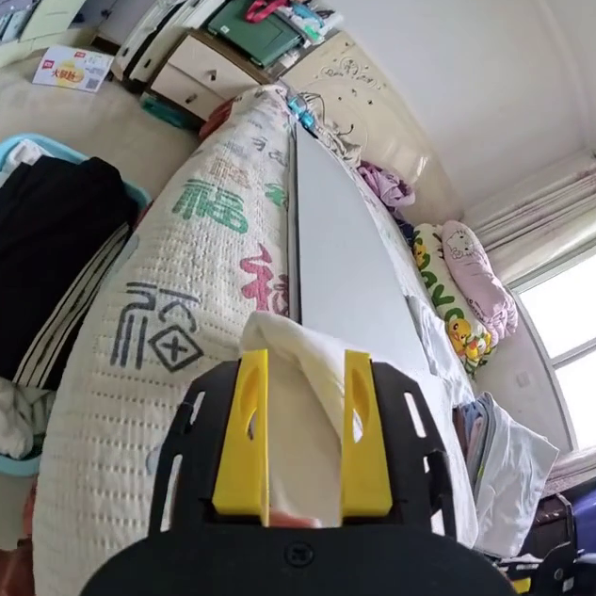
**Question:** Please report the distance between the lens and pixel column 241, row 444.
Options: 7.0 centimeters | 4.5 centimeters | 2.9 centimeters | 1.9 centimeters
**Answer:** 7.0 centimeters

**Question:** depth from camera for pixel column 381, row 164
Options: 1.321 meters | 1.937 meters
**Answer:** 1.937 meters

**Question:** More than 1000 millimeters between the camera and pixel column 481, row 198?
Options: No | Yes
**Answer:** Yes

